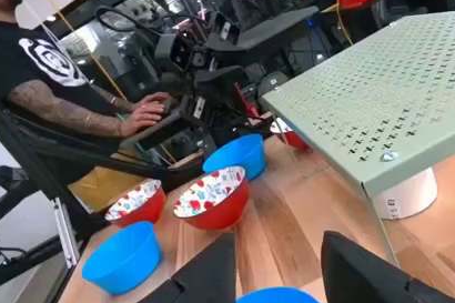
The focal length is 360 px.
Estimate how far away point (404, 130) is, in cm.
22.0
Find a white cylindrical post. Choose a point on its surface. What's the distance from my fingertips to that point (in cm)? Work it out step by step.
Where the fingertips would meet: pixel (283, 247), depth ≈ 10.9 cm
White cylindrical post: pixel (406, 192), depth ≈ 34.3 cm
Ahead = object depth - fingertip depth = 34.3 - 10.9 = 23.4 cm
Right of the fingertips ≈ 14.0 cm
Down from the fingertips ≈ -1.2 cm
Distance = sqrt(ahead^2 + right^2 + down^2) = sqrt(23.4^2 + 14.0^2 + (-1.2)^2) = 27.3 cm
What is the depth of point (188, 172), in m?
0.777
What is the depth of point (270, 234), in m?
0.453
